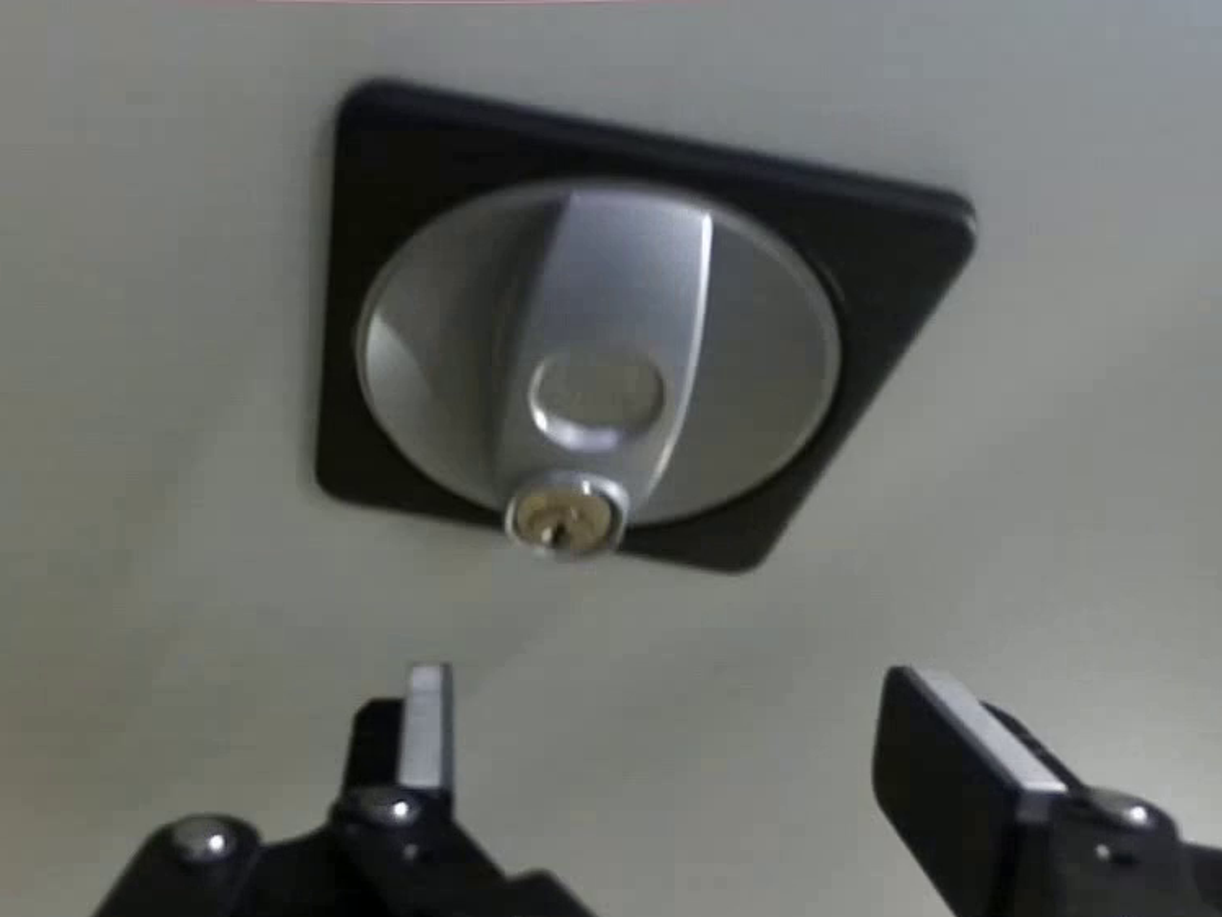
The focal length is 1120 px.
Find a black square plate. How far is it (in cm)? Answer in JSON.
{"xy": [402, 147], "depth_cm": 17.0}
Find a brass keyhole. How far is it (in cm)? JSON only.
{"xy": [562, 518], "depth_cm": 20.3}
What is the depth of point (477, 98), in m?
0.167
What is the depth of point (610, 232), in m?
0.174
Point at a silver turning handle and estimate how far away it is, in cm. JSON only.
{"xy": [623, 313], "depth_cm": 17.7}
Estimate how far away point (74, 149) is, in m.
0.179
